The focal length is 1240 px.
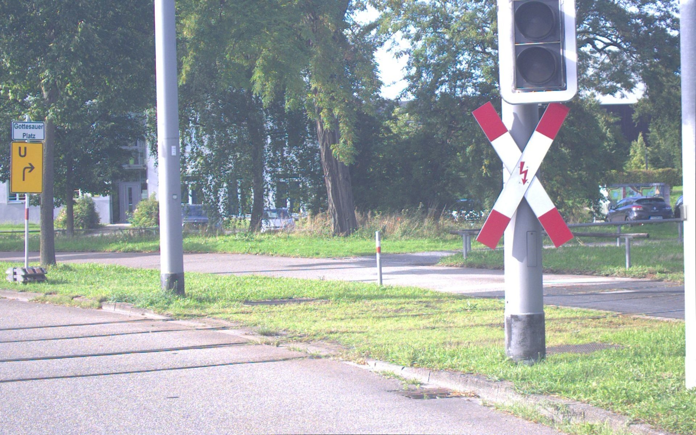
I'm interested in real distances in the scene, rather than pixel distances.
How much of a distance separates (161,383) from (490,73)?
31523mm

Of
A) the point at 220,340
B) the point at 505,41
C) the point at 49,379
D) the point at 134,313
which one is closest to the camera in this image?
the point at 49,379

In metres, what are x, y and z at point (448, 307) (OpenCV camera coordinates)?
(1.46, 1.33, 17.60)

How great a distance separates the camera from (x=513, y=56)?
3689cm

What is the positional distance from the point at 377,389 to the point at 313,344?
3081 mm

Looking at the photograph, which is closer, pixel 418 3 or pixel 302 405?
pixel 302 405

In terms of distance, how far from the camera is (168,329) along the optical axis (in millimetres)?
14946

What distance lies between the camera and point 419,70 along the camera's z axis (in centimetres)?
3772

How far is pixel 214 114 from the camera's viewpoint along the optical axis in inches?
1520

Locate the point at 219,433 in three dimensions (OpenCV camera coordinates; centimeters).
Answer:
(-84, 146, 825)

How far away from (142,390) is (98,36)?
1262cm

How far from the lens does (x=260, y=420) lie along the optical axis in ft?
28.6

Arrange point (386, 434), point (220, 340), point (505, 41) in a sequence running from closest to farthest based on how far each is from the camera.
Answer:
point (386, 434) → point (220, 340) → point (505, 41)

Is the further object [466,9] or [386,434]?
[466,9]

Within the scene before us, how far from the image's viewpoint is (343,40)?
96.2 feet

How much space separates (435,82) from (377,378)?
28093 millimetres

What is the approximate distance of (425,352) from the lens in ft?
38.2

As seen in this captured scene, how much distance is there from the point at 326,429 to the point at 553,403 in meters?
1.60

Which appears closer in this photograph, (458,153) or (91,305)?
(91,305)

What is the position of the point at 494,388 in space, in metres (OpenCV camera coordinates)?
(1.13, 1.32, 9.41)

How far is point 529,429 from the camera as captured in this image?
823 cm

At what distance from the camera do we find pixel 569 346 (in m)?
12.4

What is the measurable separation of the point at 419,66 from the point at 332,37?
1027cm
